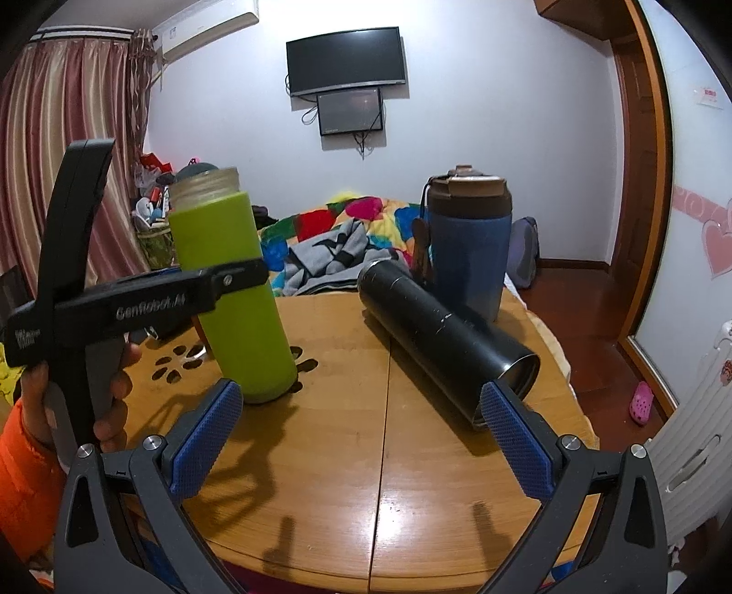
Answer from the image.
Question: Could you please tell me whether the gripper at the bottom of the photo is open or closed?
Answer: The gripper is open, with its two padded jaws spread wide apart.

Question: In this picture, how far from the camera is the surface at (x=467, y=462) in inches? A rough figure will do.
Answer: I'd say 6 in.

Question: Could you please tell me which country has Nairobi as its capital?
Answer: Kenya

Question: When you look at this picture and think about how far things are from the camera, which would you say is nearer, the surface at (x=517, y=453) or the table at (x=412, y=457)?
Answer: Should be the surface at (x=517, y=453).

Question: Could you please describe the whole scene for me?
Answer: A wooden table in a bedroom holds a green bottle, a blue tumbler with a dark lid, and a black cylinder lying on its side. A person in an orange sleeve holds a black gripper device at the left, and another pair of jaws with blue pads reaches in from the bottom. Behind the table are a colourful quilt, striped curtains and a screen mounted on a white wall.

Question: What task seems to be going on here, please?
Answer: Handling bottles with hand-held grippers

